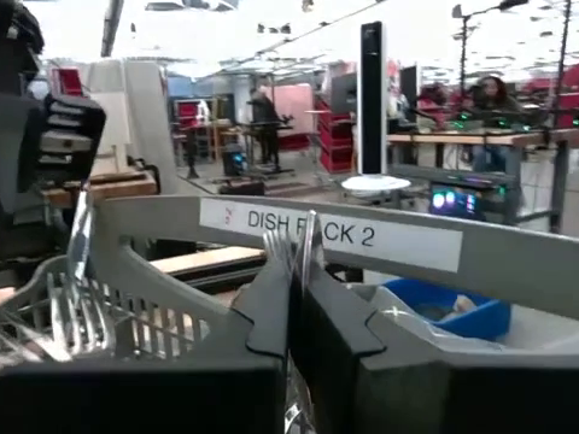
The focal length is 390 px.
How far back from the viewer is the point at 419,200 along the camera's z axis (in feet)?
13.319

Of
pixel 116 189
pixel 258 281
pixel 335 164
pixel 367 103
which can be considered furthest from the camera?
pixel 335 164

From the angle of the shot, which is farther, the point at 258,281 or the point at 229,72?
the point at 229,72

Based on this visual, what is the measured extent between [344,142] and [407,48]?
1.269 meters

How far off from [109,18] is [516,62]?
172.89 inches

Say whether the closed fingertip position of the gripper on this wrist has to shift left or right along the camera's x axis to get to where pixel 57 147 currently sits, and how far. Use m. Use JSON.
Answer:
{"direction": "left", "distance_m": 0.149}

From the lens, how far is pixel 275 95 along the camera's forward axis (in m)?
5.407

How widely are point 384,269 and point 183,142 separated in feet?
17.783

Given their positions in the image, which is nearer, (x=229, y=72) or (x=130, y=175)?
(x=130, y=175)

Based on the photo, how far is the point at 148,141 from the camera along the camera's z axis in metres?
3.295

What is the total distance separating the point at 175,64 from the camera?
4.980 m

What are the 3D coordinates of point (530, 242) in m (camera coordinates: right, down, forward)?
(0.071, 0.008, 0.122)

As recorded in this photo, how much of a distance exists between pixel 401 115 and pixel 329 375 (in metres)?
4.108

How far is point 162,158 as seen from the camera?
10.916 ft

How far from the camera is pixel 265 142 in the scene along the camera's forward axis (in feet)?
18.144

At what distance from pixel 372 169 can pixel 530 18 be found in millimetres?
2905

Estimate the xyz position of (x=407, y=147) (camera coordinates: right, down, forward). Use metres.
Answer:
(1.102, -0.659, 3.813)

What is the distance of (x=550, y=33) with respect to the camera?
390.3 cm

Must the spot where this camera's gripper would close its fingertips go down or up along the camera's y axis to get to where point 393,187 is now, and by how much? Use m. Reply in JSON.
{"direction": "up", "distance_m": 0.185}

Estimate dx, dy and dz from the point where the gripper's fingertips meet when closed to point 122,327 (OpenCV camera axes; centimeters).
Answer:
(-9.9, 4.8, 11.3)

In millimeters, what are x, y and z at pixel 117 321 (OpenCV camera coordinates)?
(-102, 62, 224)

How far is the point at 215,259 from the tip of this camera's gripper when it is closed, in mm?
537

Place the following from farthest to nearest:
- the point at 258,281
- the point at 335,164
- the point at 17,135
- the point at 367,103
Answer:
the point at 335,164
the point at 367,103
the point at 17,135
the point at 258,281

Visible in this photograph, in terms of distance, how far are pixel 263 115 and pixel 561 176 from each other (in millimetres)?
3496

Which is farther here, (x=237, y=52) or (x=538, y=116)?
(x=237, y=52)

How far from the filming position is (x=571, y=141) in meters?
3.227

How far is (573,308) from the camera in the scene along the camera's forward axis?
11.8cm
